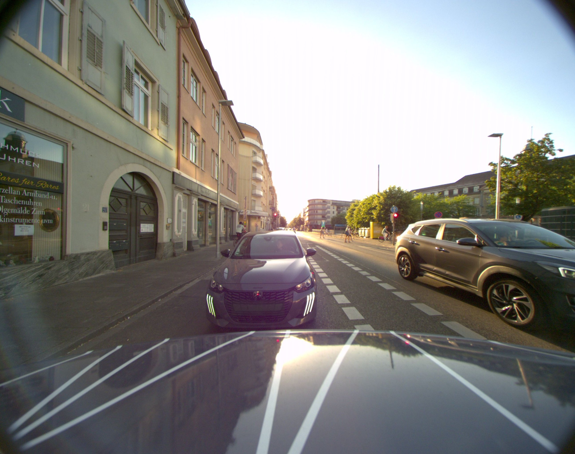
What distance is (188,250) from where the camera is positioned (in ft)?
35.2

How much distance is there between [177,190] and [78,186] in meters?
4.33

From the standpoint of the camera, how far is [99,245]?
562 cm

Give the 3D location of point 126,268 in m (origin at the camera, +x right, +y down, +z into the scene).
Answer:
(-5.50, 1.33, 6.83)

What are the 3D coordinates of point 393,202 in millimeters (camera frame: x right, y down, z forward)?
(14707, -3672, 28249)

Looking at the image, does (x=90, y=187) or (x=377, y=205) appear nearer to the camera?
(x=90, y=187)

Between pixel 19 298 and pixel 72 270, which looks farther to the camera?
pixel 72 270

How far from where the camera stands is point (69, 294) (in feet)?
14.6

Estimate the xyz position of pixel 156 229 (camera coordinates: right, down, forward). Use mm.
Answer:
(-5497, 16, 8407)

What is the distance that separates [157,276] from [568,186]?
2573cm

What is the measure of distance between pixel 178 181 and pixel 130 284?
5.61m

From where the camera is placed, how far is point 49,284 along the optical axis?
4.35 m

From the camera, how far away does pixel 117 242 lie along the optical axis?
6.49 m

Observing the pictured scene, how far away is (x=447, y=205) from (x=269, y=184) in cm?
5632

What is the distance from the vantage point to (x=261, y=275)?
3.22m

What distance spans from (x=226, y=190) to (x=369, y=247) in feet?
42.5

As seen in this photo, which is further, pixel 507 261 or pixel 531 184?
pixel 531 184

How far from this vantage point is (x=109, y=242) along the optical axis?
246 inches

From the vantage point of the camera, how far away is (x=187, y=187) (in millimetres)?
10228

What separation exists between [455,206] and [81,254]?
317 feet

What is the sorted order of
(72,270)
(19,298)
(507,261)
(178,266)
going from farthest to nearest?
(178,266)
(72,270)
(19,298)
(507,261)

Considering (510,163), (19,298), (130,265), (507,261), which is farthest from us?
(510,163)

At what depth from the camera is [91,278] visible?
5.31 meters
